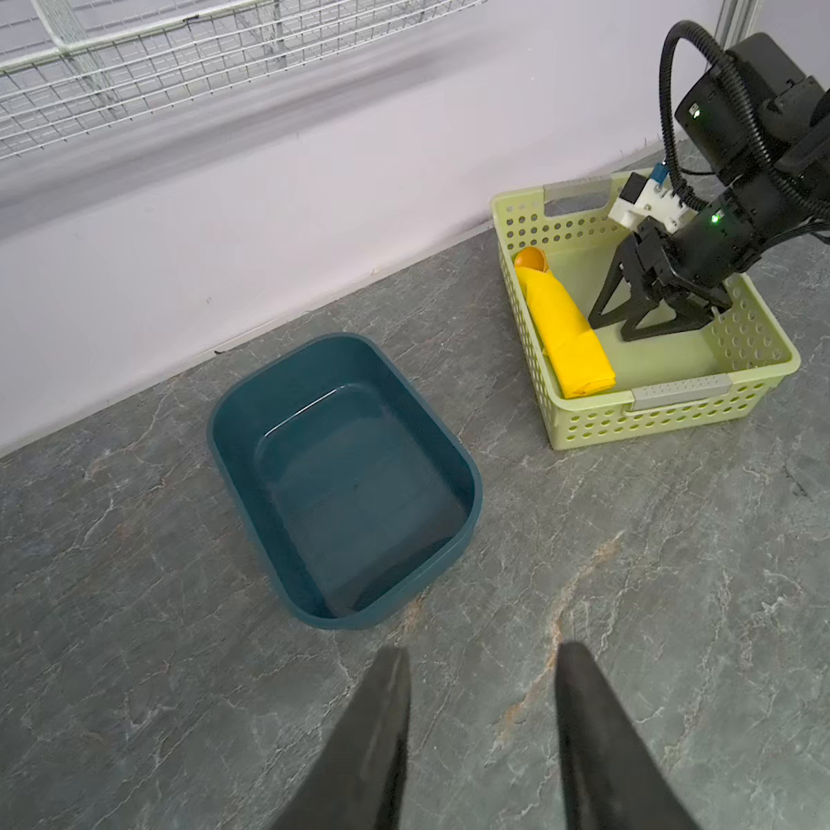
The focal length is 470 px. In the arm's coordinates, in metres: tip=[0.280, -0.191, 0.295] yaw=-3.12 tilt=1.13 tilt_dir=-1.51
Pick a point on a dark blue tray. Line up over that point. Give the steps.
Dark blue tray: at (351, 476)
Spot straight below the gripper: (499, 764)
Error right in the image ≈ -0.131 m
Error up in the image ≈ 0.208 m
Image right, in the arm's axes = (cos(yaw), sin(yaw)) = (cos(-3.12), sin(-3.12)) = (-1.000, -0.022)
Image up, in the arm's axes = (-sin(yaw), cos(yaw)) = (0.022, -1.000)
Move = error right · image right + error up · image up = -0.131 · (-1.000, -0.022) + 0.208 · (0.022, -1.000) = (0.136, -0.205) m
Goal = tip + move = (0.280, -0.191) + (0.136, -0.205) = (0.416, -0.396) m
Length of the move = √(0.136² + (-0.205)²) = 0.246 m
Already lined up (within 0.02 m)? 0.246 ≥ 0.02, so no
